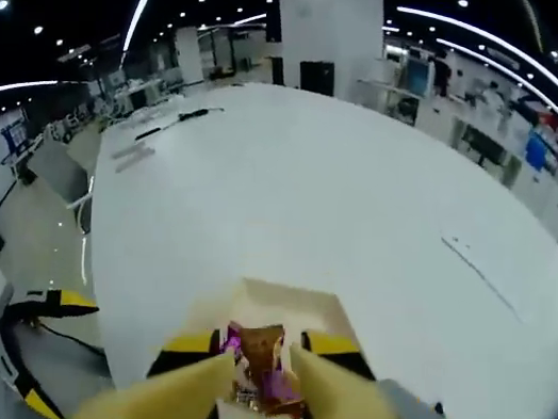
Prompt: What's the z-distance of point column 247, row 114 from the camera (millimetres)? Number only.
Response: 860

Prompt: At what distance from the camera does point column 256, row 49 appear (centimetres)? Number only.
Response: 481.1

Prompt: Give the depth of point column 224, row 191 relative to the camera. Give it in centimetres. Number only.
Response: 45.3

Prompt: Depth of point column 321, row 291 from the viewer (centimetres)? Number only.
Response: 24.4

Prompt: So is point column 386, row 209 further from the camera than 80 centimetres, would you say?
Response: no

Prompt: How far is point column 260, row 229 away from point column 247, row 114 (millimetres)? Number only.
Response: 656

